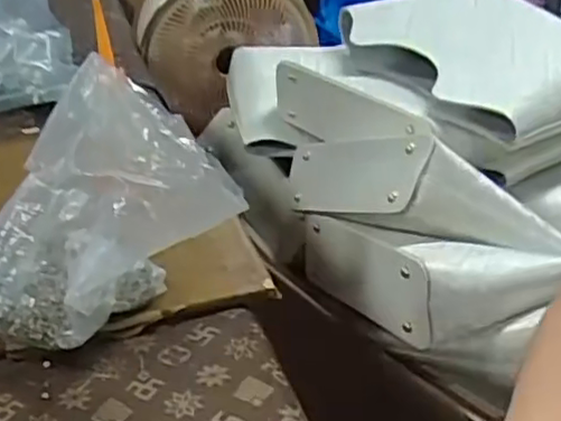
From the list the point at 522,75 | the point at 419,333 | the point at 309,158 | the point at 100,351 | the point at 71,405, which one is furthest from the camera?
the point at 522,75

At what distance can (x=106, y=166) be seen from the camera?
0.48m

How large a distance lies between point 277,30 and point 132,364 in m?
0.89

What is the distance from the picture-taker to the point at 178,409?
1.509ft

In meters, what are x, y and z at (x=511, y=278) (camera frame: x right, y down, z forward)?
(0.218, 0.064, 0.684)

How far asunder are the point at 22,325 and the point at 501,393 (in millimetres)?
455

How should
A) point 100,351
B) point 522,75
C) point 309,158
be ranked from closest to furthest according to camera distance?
1. point 100,351
2. point 309,158
3. point 522,75

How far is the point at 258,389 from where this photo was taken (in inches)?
18.66

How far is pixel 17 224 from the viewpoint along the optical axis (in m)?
0.51

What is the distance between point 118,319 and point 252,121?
556 millimetres

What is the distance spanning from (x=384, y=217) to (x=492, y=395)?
205 millimetres

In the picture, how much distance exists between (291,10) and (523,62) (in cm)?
39.0

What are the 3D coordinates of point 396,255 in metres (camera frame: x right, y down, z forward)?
(0.111, 0.043, 0.687)

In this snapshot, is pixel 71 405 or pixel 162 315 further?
pixel 162 315

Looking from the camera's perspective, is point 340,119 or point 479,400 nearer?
point 479,400

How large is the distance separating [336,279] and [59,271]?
1.293 feet

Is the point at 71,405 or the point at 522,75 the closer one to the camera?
the point at 71,405

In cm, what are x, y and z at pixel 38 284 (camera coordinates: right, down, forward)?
(-17.5, 5.4, 50.5)

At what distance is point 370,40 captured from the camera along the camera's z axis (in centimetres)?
92.0

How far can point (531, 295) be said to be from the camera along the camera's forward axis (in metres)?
0.69

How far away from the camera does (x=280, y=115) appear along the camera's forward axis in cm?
99.0

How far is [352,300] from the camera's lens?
82.0 cm

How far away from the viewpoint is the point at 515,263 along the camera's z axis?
0.70 metres
